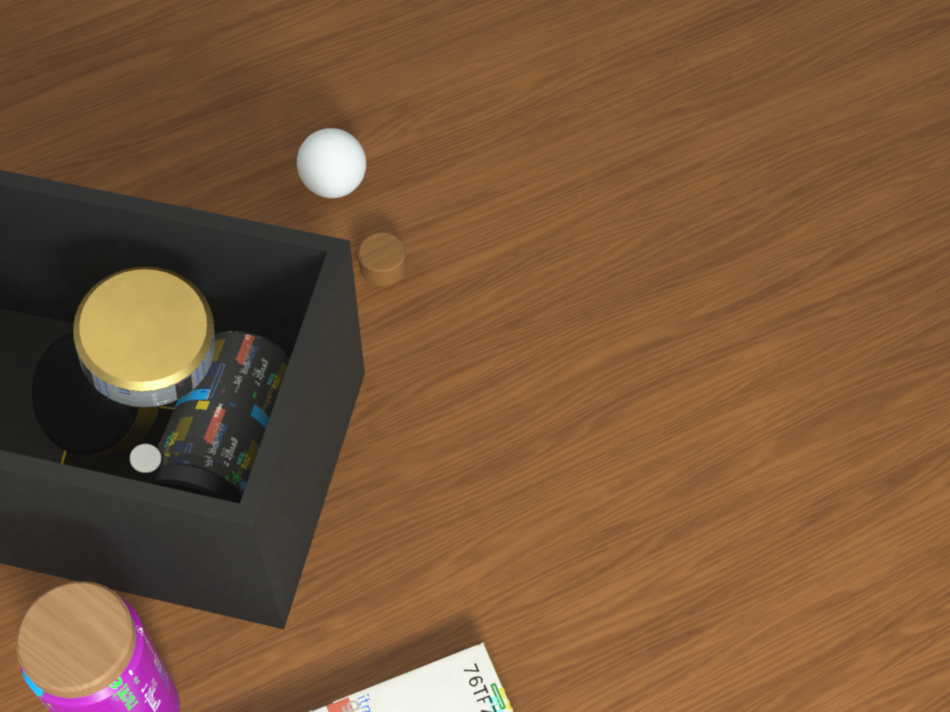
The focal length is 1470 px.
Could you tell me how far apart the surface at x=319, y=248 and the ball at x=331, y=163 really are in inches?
The vector from the surface at x=319, y=248 to the ball at x=331, y=163 has a length of 8.0 in.

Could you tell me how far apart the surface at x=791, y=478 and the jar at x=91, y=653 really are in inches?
The vector from the surface at x=791, y=478 to the jar at x=91, y=653 has a length of 19.4 in.

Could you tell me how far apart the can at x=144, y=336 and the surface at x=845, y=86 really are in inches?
The vector from the can at x=144, y=336 to the surface at x=845, y=86 has a length of 24.8 in.

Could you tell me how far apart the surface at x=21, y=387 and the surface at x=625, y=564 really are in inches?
The vector from the surface at x=21, y=387 to the surface at x=625, y=564 has a length of 17.7 in.

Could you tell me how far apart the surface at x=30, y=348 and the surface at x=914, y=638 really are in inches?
The vector from the surface at x=30, y=348 to the surface at x=914, y=638 has a length of 25.7 in.

